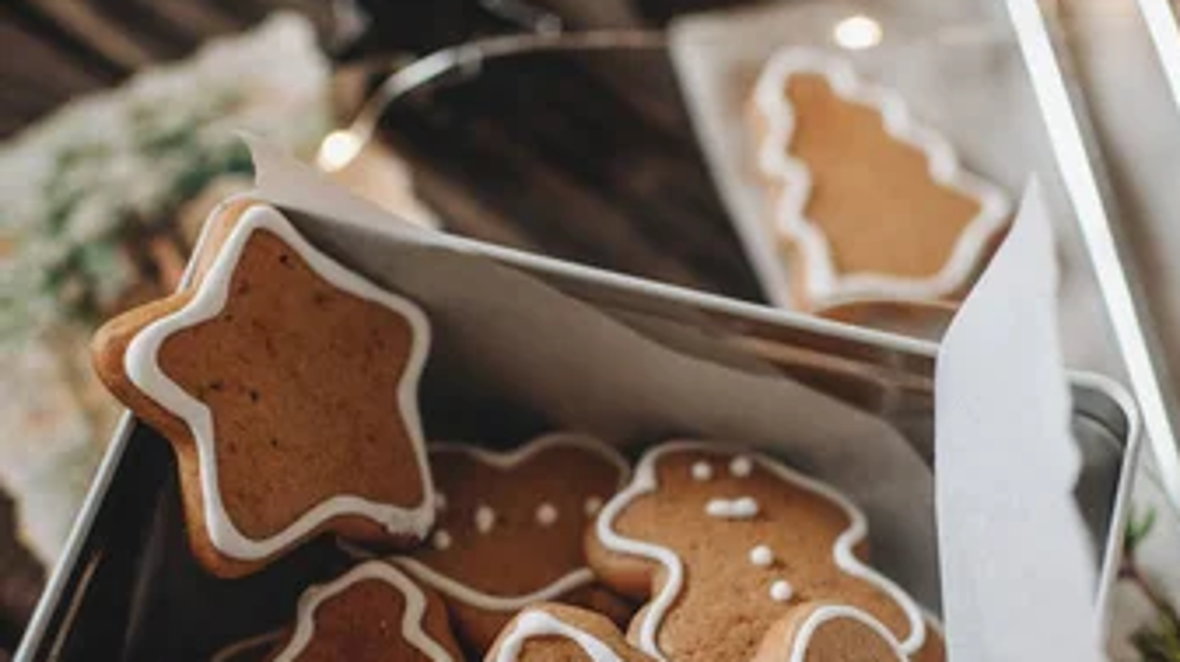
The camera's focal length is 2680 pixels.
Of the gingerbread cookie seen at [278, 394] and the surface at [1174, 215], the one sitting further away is the surface at [1174, 215].
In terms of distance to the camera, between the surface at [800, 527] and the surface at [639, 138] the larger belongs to the surface at [639, 138].
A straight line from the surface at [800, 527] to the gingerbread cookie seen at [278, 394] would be 111 mm long.
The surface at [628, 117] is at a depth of 705 mm.
